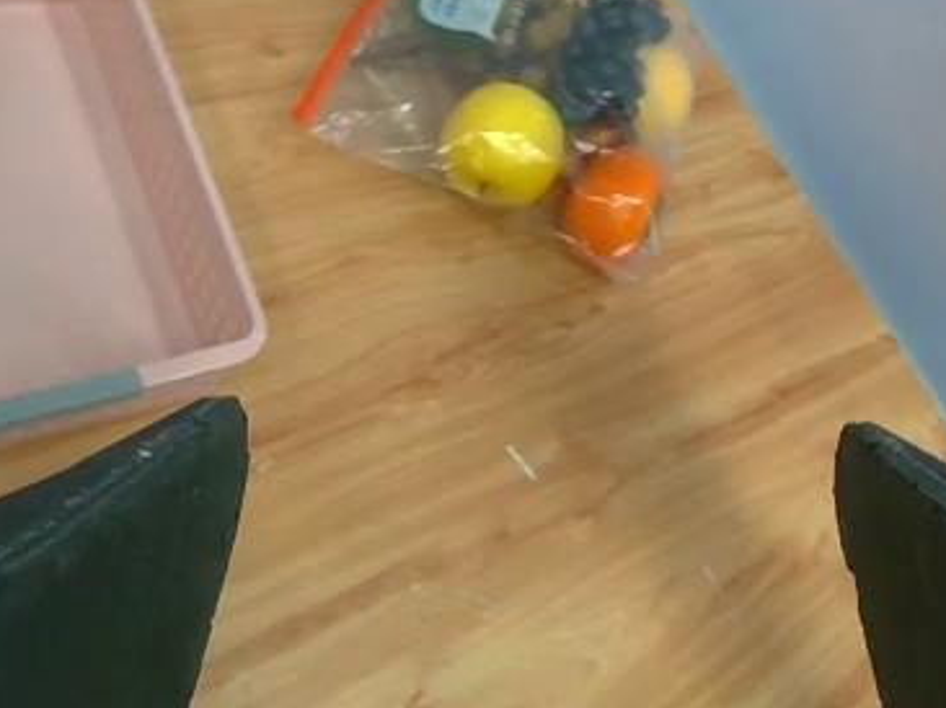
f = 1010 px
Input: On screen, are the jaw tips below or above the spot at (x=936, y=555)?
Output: The jaw tips appear above the spot at (x=936, y=555) in the photo.
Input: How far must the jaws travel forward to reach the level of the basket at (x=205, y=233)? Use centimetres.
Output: 28.0cm ahead.
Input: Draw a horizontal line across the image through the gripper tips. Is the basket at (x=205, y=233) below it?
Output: No.
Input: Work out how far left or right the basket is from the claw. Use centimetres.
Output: 18.0cm left or so.
